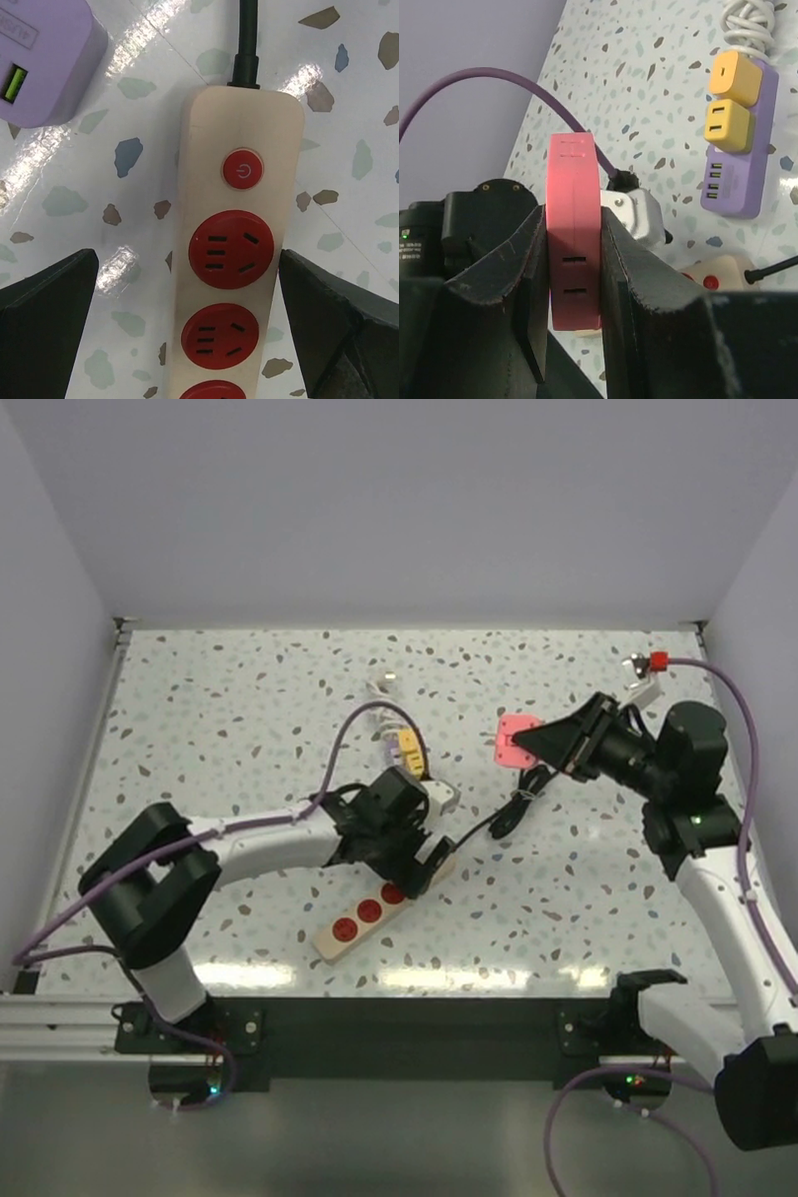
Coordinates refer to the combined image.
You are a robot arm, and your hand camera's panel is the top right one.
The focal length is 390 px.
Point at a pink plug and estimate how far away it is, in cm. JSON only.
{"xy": [573, 181], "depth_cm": 11.7}
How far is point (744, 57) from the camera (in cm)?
36.5
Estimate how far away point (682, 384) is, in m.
0.033
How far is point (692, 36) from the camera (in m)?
0.515
